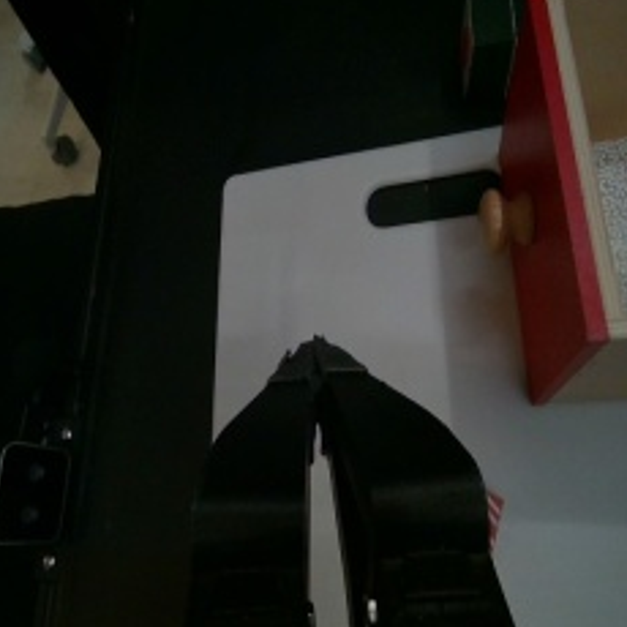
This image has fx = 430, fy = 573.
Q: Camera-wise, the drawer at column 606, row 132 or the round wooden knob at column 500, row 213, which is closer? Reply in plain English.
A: Between the drawer at column 606, row 132 and the round wooden knob at column 500, row 213, the one that comes first in depth is the round wooden knob.
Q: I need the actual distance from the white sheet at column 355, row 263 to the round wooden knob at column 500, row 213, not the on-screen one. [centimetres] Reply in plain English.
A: The white sheet at column 355, row 263 and the round wooden knob at column 500, row 213 are 9.3 cm apart.
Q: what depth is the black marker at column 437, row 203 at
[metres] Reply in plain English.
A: The distance between the lens and the black marker at column 437, row 203 is 0.266 m.
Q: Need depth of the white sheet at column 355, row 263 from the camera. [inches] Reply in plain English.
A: From where the picture was taken, the white sheet at column 355, row 263 is about 10.6 in away.
